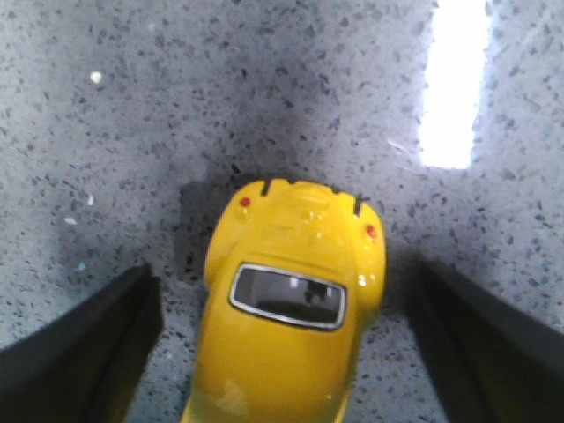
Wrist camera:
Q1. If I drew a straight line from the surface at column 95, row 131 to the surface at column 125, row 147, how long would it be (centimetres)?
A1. 1.0 cm

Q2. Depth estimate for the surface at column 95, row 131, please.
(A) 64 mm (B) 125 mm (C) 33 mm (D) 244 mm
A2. B

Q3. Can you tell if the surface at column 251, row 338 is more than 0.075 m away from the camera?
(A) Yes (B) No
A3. A

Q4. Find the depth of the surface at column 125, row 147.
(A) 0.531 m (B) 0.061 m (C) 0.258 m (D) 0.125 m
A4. D

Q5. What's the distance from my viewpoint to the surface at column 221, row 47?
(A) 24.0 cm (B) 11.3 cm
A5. B

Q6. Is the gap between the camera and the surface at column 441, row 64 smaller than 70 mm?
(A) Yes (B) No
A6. B

